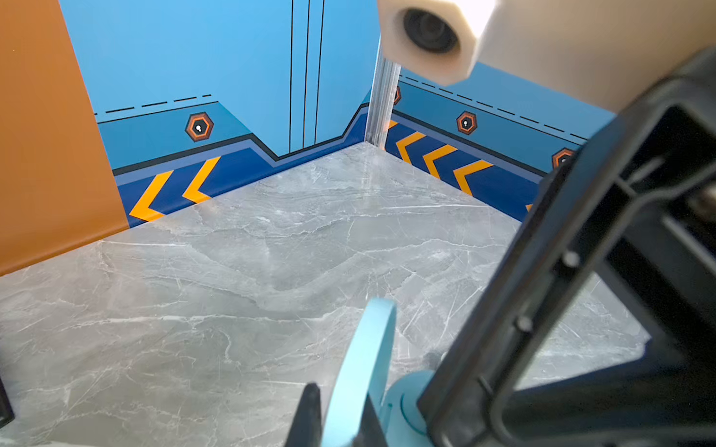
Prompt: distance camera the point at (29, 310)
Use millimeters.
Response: about 345mm

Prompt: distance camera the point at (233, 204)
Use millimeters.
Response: about 548mm

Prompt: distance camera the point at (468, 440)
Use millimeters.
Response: about 73mm

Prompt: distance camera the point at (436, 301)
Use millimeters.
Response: about 455mm

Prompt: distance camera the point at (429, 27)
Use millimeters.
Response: about 99mm

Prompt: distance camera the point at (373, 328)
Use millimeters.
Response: about 99mm

